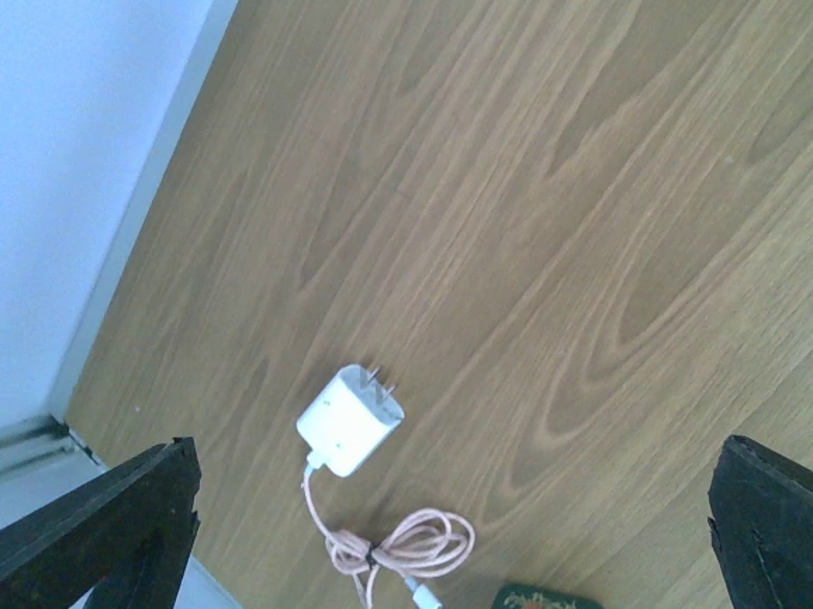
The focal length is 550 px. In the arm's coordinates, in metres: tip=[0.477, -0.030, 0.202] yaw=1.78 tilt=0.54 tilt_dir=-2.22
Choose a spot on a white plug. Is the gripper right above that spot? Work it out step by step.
White plug: at (350, 419)
Spot straight below the gripper: (592, 329)
Gap right in the picture ≈ -0.121 m
Gap up in the picture ≈ -0.048 m
Picture right, in the arm's axes = (cos(yaw), sin(yaw)) = (cos(1.78), sin(1.78)) = (-0.208, 0.978)
Picture up, in the arm's axes = (-sin(yaw), cos(yaw)) = (-0.978, -0.208)
Move = gap right × picture right + gap up × picture up = -0.121 × (-0.208, 0.978) + (-0.048) × (-0.978, -0.208) = (0.072, -0.108) m
Target = tip + move = (0.477, -0.030) + (0.072, -0.108) = (0.549, -0.138) m
Distance to move = √(0.072² + (-0.108)²) = 0.130 m
Lined up (within 0.02 m)? 0.130 ≥ 0.02, so no
